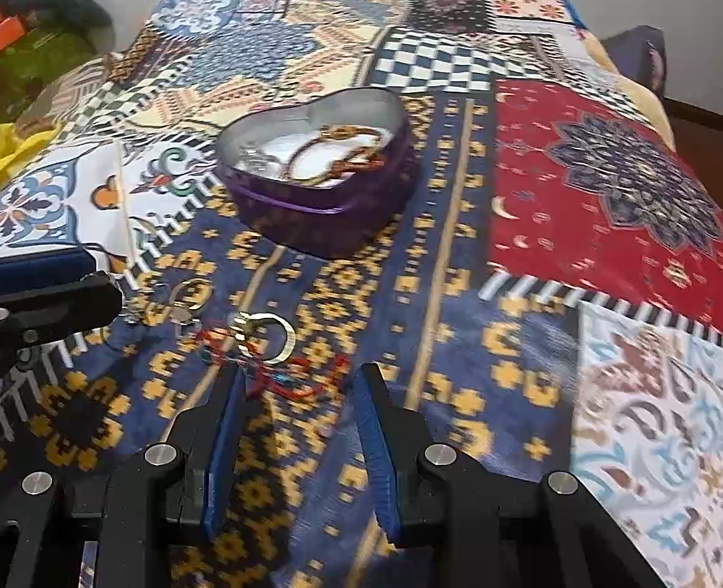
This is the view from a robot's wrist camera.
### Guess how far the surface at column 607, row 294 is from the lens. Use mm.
135

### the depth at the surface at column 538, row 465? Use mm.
104

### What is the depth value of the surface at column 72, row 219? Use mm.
184

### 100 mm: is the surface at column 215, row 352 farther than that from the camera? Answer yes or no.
yes

